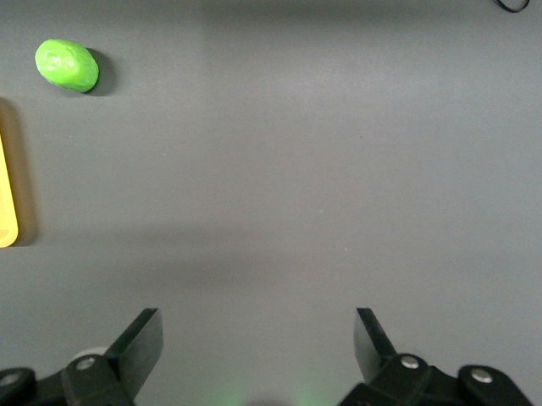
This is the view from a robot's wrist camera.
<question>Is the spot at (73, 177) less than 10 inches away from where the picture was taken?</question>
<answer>Nope.</answer>
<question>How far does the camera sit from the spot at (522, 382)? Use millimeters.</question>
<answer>669 millimeters.</answer>
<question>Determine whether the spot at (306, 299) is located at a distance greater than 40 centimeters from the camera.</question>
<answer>Yep.</answer>
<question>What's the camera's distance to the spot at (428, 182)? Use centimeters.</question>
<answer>57.5 centimeters.</answer>
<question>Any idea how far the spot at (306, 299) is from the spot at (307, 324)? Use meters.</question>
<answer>0.055 meters.</answer>
